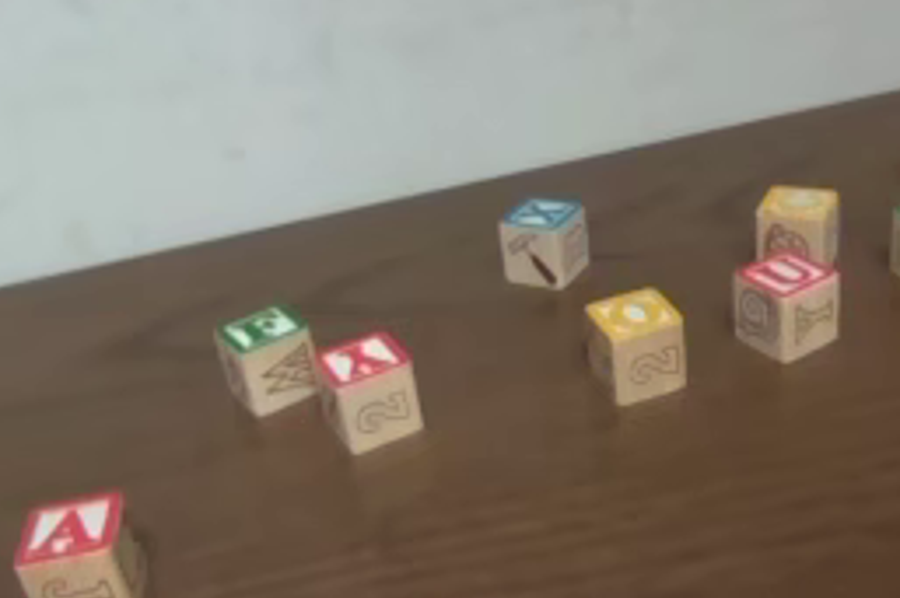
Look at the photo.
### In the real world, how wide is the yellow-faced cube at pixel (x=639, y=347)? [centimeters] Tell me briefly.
Edge to edge, the yellow-faced cube at pixel (x=639, y=347) spans 3.6 cm.

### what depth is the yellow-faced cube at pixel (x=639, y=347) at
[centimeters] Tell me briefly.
The yellow-faced cube at pixel (x=639, y=347) is at a depth of 42.2 cm.

